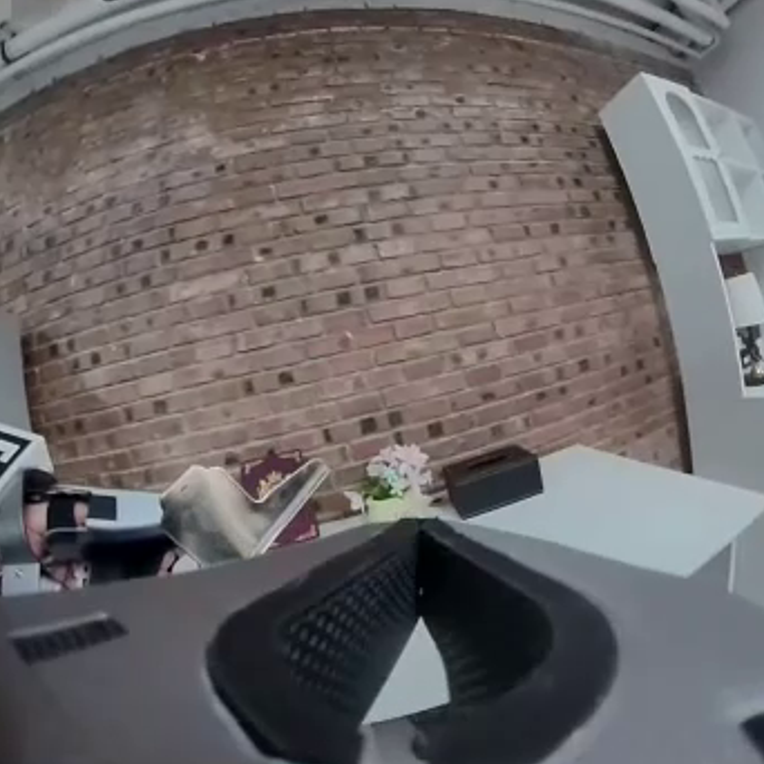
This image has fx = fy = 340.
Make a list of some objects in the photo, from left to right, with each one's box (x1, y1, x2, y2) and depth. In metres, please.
- dark red book: [239, 451, 319, 547], 0.768 m
- potted pink flower: [360, 445, 431, 523], 0.696 m
- black tissue box: [442, 445, 543, 518], 0.722 m

